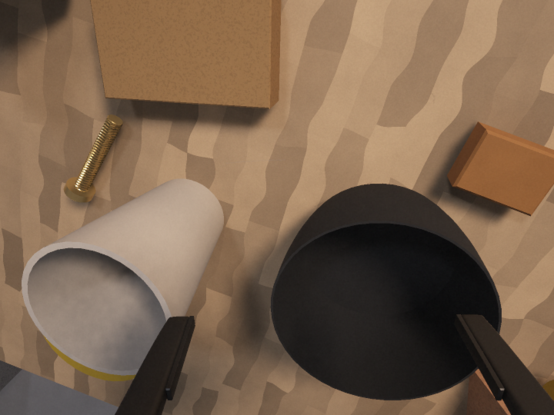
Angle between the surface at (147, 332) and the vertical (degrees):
6 degrees
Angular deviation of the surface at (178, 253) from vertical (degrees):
6 degrees
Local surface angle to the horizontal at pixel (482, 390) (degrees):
71 degrees
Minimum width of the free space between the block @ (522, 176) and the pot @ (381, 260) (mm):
13 mm
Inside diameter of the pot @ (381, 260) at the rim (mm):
109 mm
